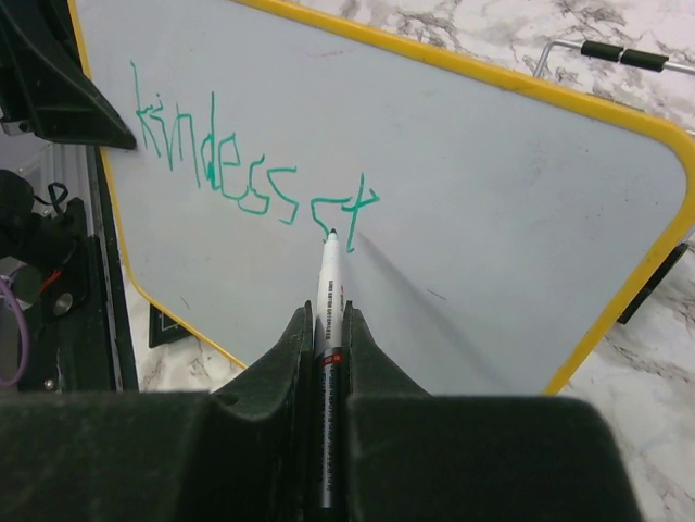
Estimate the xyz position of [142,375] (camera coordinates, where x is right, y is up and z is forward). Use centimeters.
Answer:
(-22.1, -11.9, 45.0)

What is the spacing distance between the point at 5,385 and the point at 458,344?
0.549 metres

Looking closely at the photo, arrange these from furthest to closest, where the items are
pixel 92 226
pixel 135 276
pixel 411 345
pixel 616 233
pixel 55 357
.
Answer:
pixel 92 226
pixel 55 357
pixel 135 276
pixel 411 345
pixel 616 233

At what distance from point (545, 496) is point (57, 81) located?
0.365 meters

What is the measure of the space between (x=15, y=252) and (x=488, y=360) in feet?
1.869

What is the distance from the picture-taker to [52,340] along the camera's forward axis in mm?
517

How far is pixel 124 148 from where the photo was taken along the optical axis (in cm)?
29.9

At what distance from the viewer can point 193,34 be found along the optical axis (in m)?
0.226

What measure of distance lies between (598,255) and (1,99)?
15.19 inches

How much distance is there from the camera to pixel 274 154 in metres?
0.234

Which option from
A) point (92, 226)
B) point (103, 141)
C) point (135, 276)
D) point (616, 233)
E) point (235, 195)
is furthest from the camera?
point (92, 226)

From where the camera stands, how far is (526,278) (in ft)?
0.615

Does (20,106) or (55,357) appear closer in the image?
(20,106)

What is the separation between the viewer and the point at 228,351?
360mm

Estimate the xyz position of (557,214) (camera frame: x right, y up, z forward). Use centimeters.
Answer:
(8.2, 1.9, 16.8)

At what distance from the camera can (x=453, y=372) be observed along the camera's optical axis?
23.6cm

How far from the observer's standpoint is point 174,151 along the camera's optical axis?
280 millimetres

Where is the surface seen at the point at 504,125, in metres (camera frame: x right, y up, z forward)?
(0.059, 0.053, 0.164)

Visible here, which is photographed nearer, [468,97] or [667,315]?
[468,97]

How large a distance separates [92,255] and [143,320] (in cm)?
15.9

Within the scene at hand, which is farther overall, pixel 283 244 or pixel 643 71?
pixel 643 71

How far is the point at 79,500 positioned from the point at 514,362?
0.679 ft

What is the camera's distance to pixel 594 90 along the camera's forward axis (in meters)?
0.417
